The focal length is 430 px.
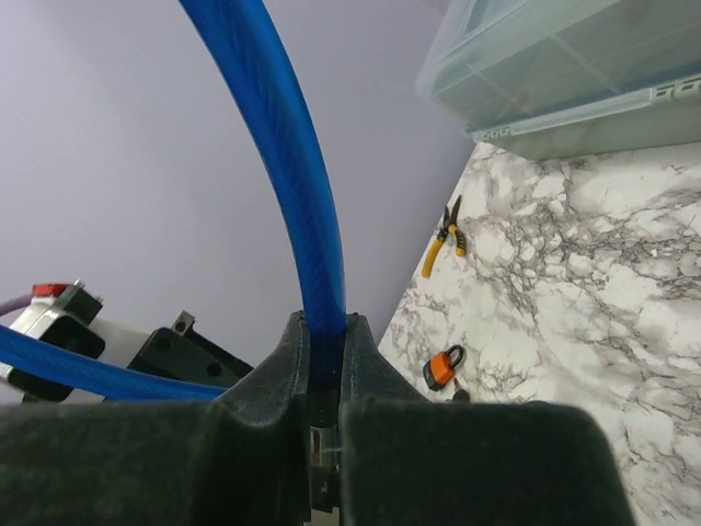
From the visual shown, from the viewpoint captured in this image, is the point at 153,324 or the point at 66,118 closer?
the point at 66,118

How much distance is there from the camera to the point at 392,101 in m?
0.823

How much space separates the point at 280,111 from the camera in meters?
0.088

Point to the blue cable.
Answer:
[274,141]

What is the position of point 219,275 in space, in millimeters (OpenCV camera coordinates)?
(-258, 18, 825)

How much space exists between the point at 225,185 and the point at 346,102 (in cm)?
27.5

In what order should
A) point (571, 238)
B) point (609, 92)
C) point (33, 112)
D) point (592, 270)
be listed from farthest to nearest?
point (33, 112) > point (571, 238) > point (592, 270) > point (609, 92)

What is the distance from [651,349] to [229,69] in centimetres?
41.6

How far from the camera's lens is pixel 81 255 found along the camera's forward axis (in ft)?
2.494

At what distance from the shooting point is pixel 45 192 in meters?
0.724

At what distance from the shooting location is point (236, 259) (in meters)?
0.824

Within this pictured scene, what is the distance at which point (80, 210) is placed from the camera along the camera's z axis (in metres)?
0.743

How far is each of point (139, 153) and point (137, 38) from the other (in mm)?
186

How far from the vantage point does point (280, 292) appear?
0.861 metres

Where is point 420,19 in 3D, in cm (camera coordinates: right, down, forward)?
(12.4, -46.4, 79.9)

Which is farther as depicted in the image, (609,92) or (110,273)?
(110,273)

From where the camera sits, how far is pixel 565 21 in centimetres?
31.9

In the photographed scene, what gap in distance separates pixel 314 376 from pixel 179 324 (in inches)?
6.84
